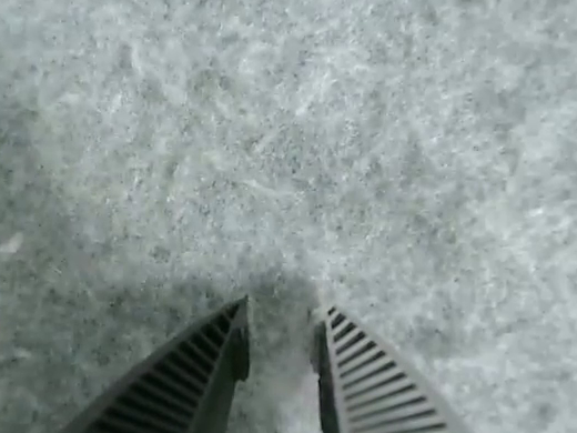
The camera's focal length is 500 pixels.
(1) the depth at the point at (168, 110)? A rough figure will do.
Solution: From where the picture was taken, the point at (168, 110) is about 14cm away.
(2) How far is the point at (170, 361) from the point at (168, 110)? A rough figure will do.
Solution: The distance from the point at (170, 361) to the point at (168, 110) is 7cm.
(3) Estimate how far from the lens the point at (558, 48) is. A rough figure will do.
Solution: The estimated depth of the point at (558, 48) from the camera is 13cm.
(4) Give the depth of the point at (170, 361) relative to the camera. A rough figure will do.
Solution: Seen from the camera, the point at (170, 361) lies at a depth of 10cm.
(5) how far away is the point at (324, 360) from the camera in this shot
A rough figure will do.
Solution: The camera sees the point at (324, 360) at a depth of 11cm.
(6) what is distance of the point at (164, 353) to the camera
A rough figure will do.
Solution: The camera is separated from the point at (164, 353) by 10cm.
